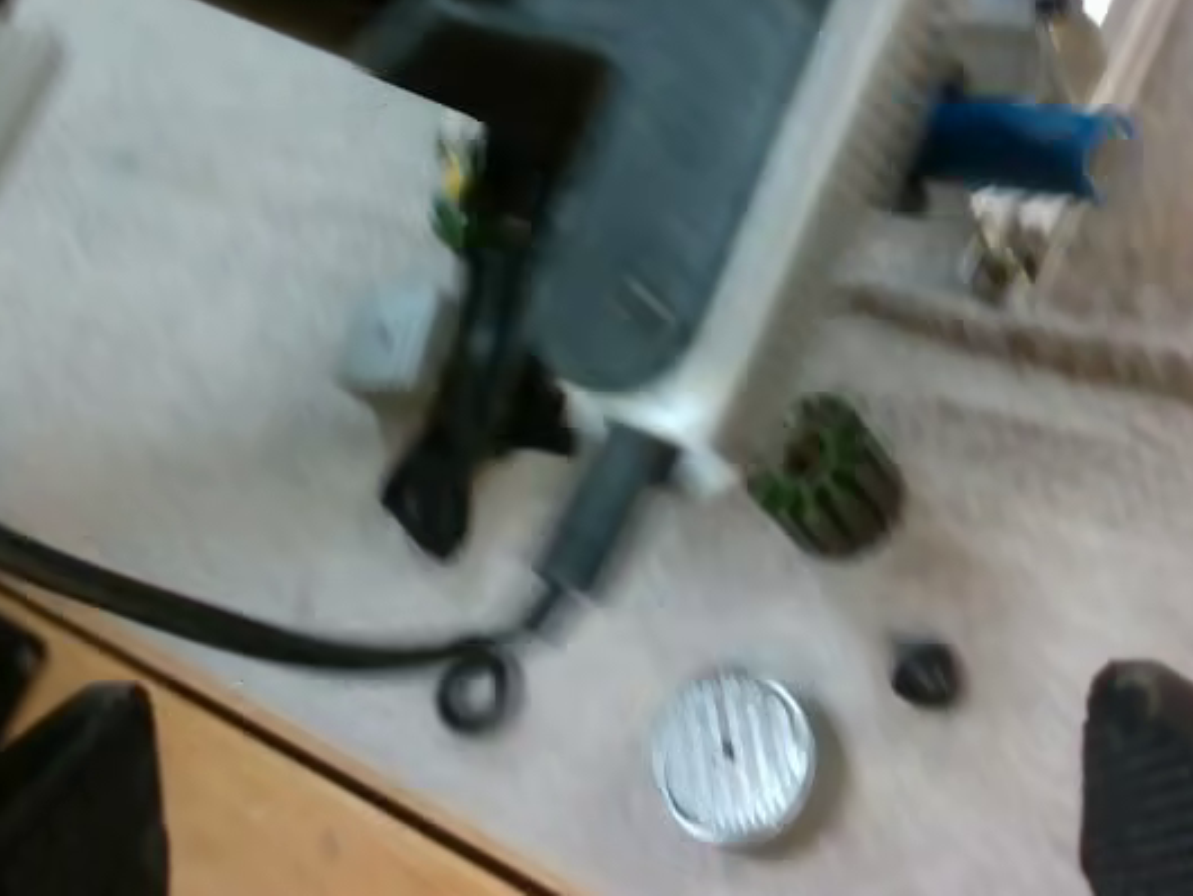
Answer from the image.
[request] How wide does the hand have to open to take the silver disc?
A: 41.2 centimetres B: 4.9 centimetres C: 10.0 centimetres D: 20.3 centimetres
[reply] B: 4.9 centimetres
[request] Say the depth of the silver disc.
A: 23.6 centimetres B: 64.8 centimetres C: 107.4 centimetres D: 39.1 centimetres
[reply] D: 39.1 centimetres
